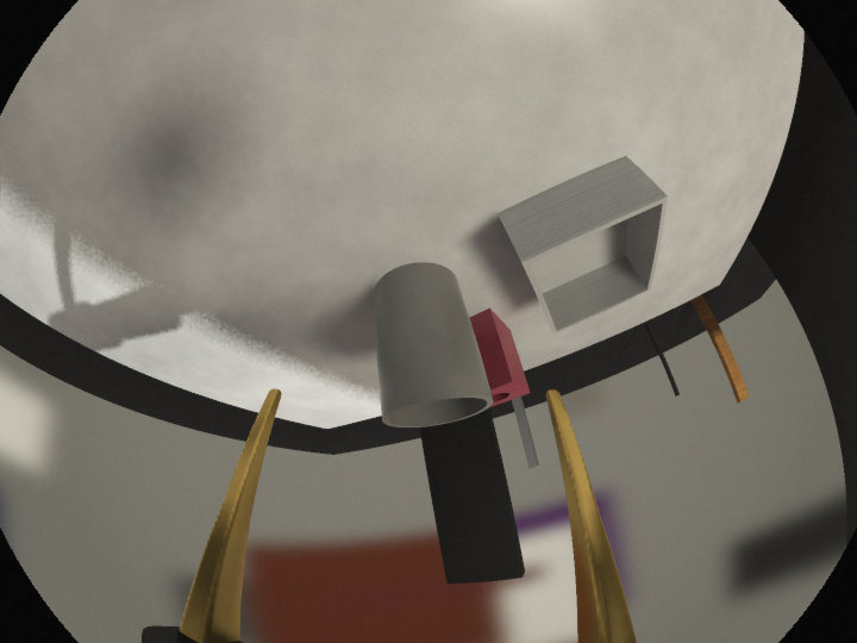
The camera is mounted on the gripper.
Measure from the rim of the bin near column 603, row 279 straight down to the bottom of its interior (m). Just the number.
0.035

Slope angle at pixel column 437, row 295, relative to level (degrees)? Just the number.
88

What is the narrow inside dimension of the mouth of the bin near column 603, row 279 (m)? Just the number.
0.080

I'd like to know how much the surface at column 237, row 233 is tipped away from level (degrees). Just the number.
0

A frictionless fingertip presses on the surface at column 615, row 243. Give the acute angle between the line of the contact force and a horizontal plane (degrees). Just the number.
90

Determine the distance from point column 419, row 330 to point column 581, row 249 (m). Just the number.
0.129

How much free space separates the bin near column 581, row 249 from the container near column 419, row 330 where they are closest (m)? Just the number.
0.042

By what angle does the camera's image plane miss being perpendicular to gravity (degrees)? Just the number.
59

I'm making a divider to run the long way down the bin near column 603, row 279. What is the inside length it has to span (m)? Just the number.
0.093

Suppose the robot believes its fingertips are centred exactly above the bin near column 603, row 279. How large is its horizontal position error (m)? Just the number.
0.125

